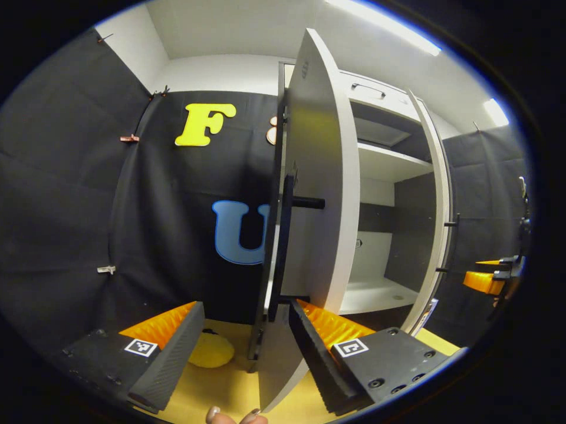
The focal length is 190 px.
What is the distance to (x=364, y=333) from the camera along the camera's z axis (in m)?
0.082

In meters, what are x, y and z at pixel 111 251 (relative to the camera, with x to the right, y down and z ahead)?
(-0.748, 0.202, 0.560)

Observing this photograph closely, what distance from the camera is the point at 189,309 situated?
4.46 inches

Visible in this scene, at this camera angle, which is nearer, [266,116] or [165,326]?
[165,326]

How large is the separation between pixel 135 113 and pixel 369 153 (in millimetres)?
1005

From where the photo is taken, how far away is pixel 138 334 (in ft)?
0.202

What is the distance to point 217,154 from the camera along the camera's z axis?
2.821 feet

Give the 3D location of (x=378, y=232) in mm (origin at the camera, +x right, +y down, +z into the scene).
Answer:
(387, 88, 685)

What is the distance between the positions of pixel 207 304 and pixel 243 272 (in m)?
0.294

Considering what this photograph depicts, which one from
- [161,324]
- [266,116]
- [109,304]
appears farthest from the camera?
[266,116]

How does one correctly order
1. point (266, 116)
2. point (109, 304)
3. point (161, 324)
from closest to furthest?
1. point (161, 324)
2. point (109, 304)
3. point (266, 116)

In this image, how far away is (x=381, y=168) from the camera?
55.8cm

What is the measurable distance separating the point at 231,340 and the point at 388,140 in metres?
1.155

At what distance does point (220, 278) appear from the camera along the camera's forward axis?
0.862 metres

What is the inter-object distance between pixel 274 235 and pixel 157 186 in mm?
697

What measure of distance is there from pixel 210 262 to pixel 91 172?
2.373ft

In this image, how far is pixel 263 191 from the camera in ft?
3.023

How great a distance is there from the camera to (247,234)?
90.4 cm

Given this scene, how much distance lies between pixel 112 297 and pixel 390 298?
113.1 centimetres

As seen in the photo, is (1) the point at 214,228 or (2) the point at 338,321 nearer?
(2) the point at 338,321

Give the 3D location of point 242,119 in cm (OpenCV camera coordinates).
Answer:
(-19.8, -57.9, 90.2)

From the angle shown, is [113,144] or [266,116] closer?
[113,144]

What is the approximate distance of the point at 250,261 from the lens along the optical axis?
35.73 inches
